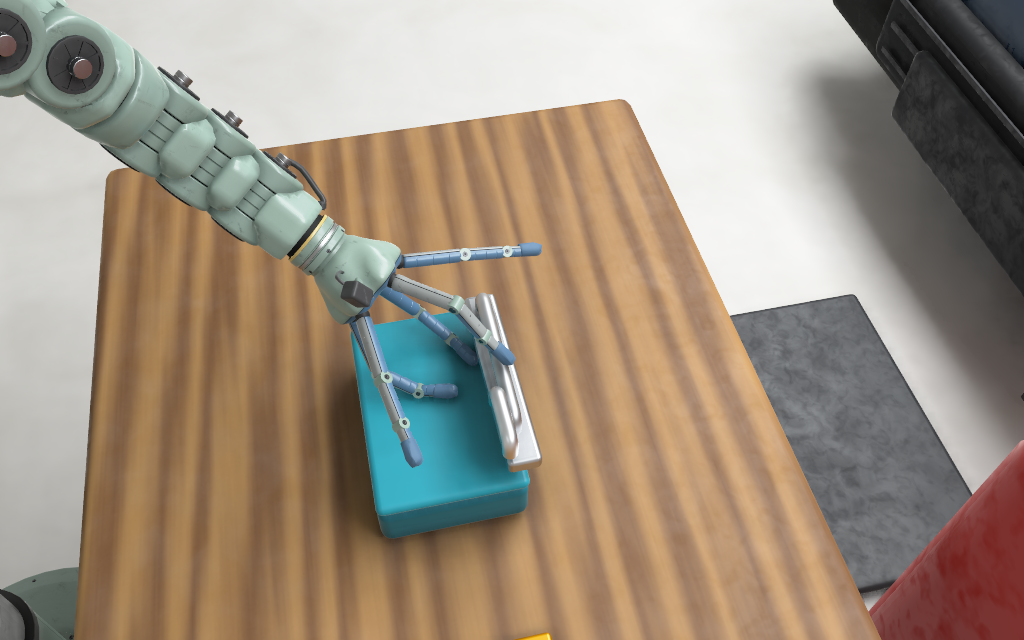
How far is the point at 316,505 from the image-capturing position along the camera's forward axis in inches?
39.04

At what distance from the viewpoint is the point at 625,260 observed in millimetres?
1214

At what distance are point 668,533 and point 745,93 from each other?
6.685ft

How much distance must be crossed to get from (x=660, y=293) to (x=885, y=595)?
2.022 feet

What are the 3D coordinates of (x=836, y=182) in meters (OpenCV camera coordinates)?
(0.890, -0.377, 2.488)

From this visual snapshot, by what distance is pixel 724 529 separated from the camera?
97.8cm

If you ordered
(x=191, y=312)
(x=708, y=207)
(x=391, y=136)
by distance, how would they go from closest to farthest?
(x=191, y=312), (x=391, y=136), (x=708, y=207)

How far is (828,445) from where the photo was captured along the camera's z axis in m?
1.948

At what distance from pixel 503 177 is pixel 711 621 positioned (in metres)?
0.679

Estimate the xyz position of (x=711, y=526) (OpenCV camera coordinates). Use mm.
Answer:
(216, 223, 980)

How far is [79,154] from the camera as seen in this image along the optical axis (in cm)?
253.1

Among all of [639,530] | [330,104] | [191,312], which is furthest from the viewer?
[330,104]

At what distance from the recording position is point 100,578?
939mm

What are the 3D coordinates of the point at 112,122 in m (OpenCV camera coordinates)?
(-0.327, -0.162, 0.743)

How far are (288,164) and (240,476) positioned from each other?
0.360m

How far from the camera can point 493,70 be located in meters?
2.777

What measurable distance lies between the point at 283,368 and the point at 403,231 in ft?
0.861

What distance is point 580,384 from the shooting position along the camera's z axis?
1092 mm

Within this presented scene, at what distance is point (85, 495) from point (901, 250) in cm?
202.3

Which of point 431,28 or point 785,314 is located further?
point 431,28

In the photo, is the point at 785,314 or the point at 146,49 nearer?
the point at 785,314

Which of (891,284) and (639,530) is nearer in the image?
(639,530)

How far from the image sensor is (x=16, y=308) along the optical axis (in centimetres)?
219.6
